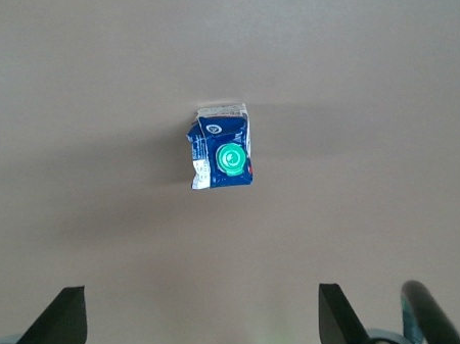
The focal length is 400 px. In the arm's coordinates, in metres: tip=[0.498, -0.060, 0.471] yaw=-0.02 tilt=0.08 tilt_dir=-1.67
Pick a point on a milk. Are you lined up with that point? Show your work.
Milk: at (223, 160)
Where the gripper would land: (217, 154)
Error right in the picture ≈ 0.006 m
Error up in the picture ≈ -0.007 m
Picture right, in the arm's axes = (cos(yaw), sin(yaw)) = (cos(-0.02), sin(-0.02)) = (1.000, -0.020)
Picture up, in the arm's axes = (-sin(yaw), cos(yaw)) = (0.020, 1.000)
Move = error right × picture right + error up × picture up = 0.006 × (1.000, -0.020) + (-0.007) × (0.020, 1.000) = (0.006, -0.007) m
New position = tip + move = (0.498, -0.060) + (0.006, -0.007) = (0.504, -0.067) m
Distance to move = √(0.006² + (-0.007)²) = 0.009 m
Lined up (within 0.02 m)? 0.009 < 0.02, so yes
